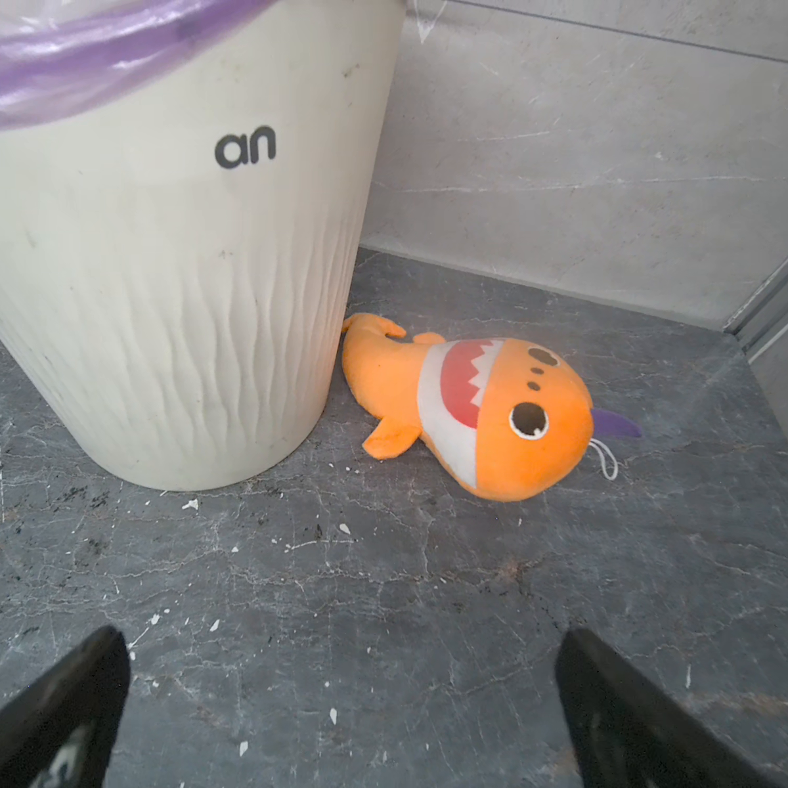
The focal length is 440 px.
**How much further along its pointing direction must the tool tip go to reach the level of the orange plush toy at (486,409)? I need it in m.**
0.189 m ahead.

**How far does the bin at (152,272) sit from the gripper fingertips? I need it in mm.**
145 mm in a straight line.

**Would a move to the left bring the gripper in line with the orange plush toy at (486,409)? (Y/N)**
N.

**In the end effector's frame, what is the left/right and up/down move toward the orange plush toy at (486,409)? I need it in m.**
It's 0.095 m right and 0.050 m down in the gripper's frame.

